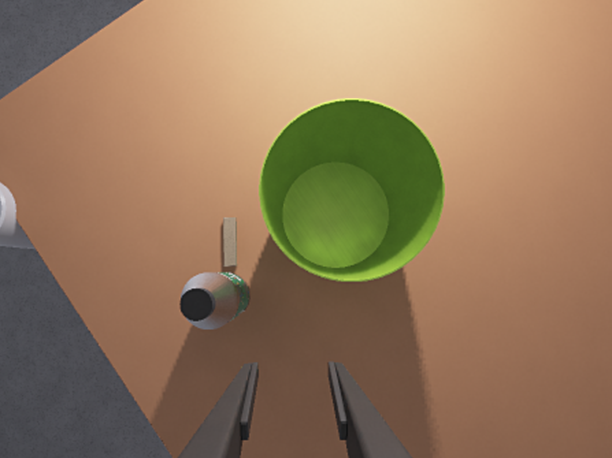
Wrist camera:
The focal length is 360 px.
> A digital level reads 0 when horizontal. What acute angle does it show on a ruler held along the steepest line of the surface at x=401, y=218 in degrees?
around 81°
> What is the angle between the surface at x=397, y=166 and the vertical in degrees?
around 7°
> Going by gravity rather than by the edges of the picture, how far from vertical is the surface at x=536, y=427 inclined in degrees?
around 90°
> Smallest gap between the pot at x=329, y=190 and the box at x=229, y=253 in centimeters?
around 5.8 cm
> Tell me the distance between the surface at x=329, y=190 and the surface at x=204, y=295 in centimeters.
around 23.5 cm
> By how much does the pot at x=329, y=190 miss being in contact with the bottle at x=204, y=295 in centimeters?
around 6.3 cm
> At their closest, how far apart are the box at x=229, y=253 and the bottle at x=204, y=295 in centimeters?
around 0.9 cm
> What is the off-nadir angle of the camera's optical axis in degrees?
around 7°
